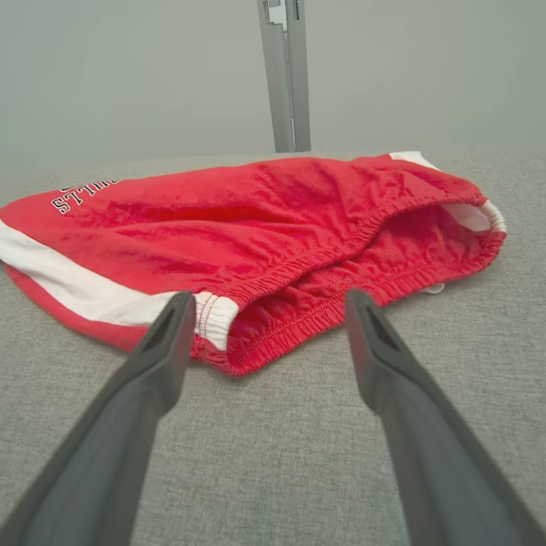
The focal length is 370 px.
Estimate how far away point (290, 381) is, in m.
0.188
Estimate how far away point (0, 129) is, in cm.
87.3
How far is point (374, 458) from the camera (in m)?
0.157
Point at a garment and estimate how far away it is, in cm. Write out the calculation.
Position in the image: (271, 233)
Edges: (27, 295), (504, 238)
Size in pixels = √((504 − 27)² + (295 − 238)²) = 480 px
Actual size ≈ 31.2 cm
Distance from the camera = focal length × actual size ÷ size in pixels = 370 × 31.2 ÷ 480 = 24.1 cm
